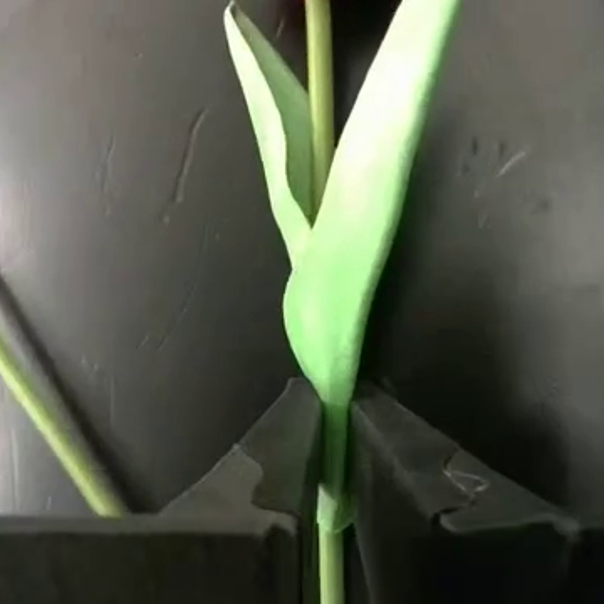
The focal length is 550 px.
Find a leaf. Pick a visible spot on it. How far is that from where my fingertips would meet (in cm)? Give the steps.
Where the fingertips would meet: at (332, 402), depth ≈ 11.0 cm
Leaf: at (279, 106), depth ≈ 10.1 cm
Ahead = object depth - fingertip depth = 10.1 - 11.0 = -0.9 cm
Right of the fingertips ≈ -1.1 cm
Down from the fingertips ≈ -5.6 cm
Distance = sqrt(ahead^2 + right^2 + down^2) = sqrt((-0.9)^2 + (-1.1)^2 + (-5.6)^2) = 5.8 cm
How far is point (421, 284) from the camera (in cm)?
10.3
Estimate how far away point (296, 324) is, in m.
0.10
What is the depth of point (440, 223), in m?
0.10
